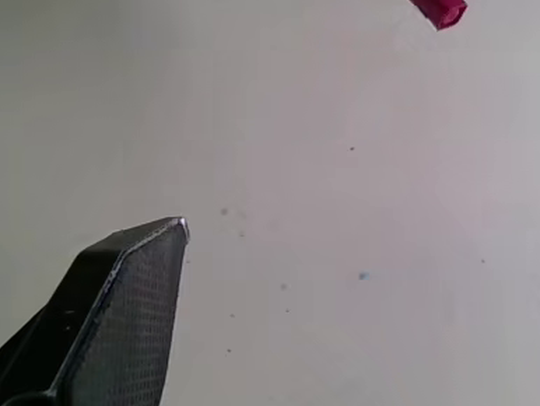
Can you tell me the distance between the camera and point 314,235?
0.670 ft

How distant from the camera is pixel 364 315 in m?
0.19

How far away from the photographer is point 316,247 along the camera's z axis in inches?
7.96

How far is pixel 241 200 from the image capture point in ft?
0.68

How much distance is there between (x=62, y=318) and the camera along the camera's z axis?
66 millimetres

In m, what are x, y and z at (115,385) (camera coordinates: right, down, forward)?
(-0.019, 0.023, 0.069)

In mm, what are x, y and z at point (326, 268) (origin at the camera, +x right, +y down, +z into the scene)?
(20, 23, 199)

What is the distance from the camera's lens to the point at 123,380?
0.07 m

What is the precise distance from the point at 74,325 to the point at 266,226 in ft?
0.46

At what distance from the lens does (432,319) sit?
19.4 centimetres

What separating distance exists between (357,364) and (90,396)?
13.5 cm

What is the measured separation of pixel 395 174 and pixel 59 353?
7.04 inches

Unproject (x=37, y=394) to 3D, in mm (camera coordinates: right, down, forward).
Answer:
(-24, 20, 57)

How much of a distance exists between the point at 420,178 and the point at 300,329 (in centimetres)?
8.2

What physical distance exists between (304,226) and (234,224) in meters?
0.03

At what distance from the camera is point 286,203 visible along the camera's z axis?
8.23 inches

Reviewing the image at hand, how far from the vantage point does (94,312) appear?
0.07m
